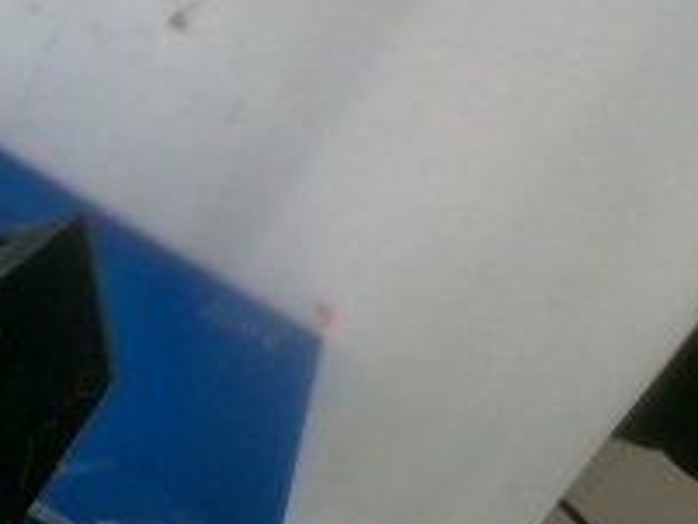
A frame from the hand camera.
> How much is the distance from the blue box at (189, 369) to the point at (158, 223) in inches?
About 3.5 inches
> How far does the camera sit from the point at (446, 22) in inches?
About 11.5 inches
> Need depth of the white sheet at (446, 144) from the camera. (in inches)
About 12.2 inches
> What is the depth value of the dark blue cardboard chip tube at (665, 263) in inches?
Not in the image
